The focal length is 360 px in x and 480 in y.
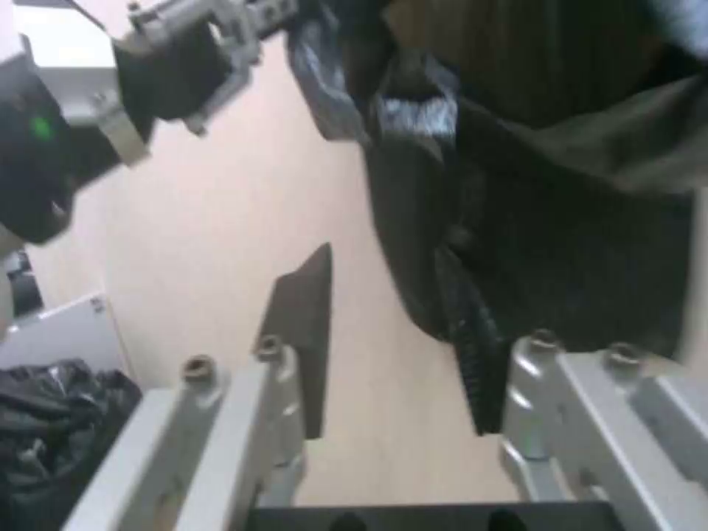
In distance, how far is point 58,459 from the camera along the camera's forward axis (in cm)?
79.1

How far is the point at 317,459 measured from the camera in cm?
68.7

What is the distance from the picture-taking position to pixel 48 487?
77.5cm

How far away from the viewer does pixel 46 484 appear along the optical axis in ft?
2.54

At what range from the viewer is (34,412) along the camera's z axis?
78.8 centimetres
